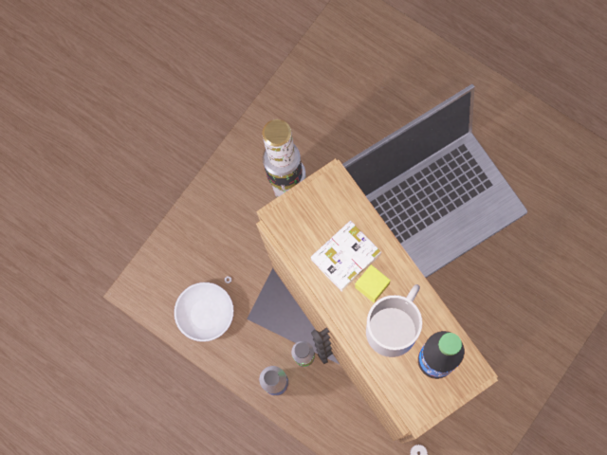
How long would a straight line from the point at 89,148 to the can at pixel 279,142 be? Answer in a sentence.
The distance is about 1.32 m.
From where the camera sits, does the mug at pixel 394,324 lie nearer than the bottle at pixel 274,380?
Yes.
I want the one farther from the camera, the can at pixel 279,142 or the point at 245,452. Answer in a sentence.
It's the point at 245,452.
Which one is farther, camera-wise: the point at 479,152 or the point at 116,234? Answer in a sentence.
It would be the point at 116,234.
